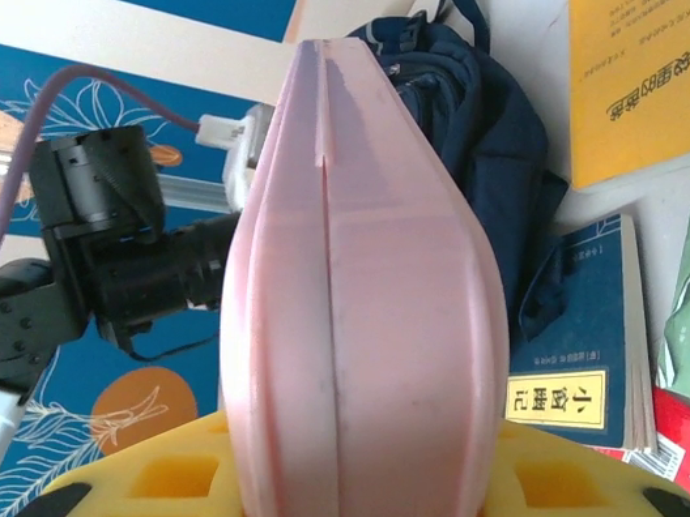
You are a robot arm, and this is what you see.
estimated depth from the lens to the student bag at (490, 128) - 34.9cm
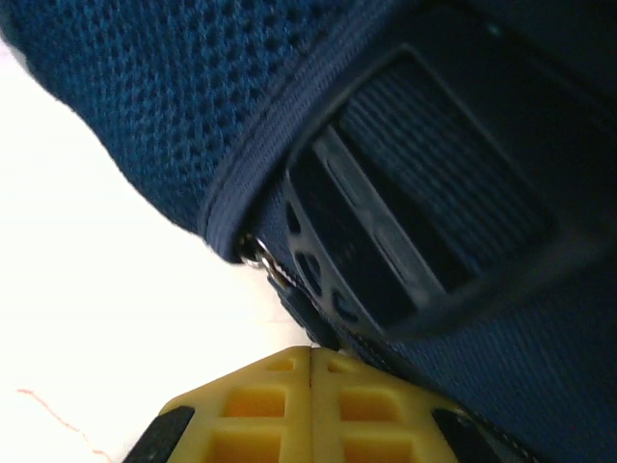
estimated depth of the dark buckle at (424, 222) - 5.0cm
